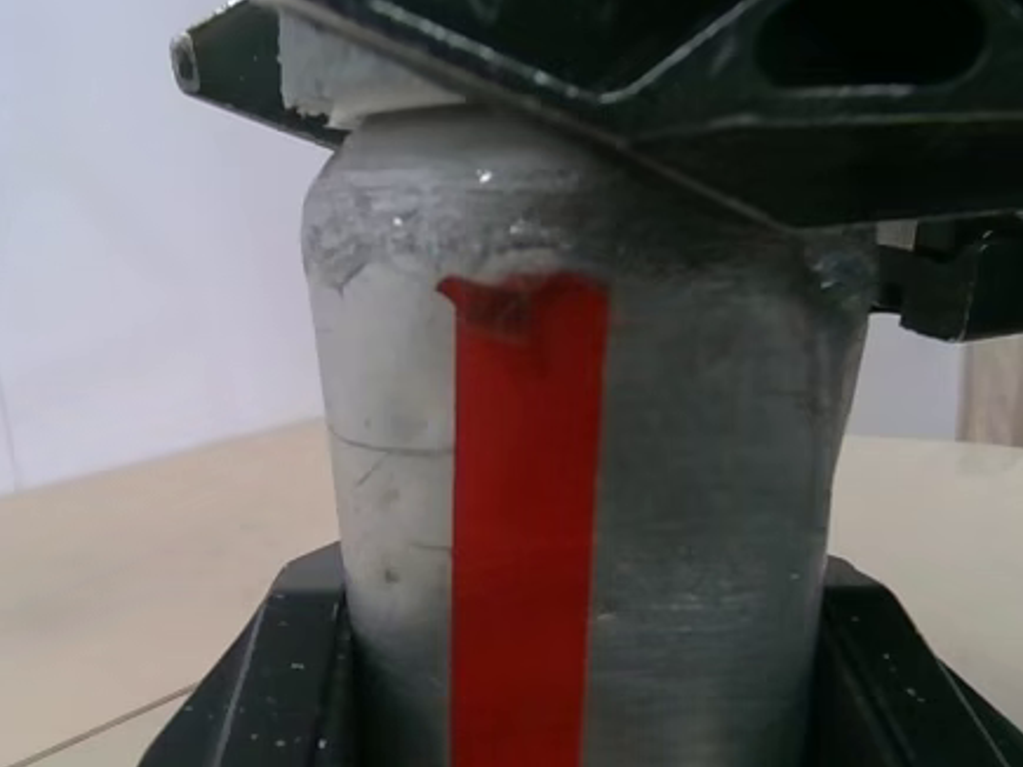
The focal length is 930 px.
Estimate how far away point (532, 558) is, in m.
0.062
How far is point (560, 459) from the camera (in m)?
0.060
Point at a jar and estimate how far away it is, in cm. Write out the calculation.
Pixel: (523, 648)
Endpoints: (346, 564), (815, 624)
Size in the image = sqrt((815 - 346)**2 + (624 - 564)**2) = 473 px
Real size ~ 3.6 cm
Depth = focal length * real size / size in the image = 930 * 3.6 / 473 = 7.1 cm
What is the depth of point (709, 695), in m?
0.066
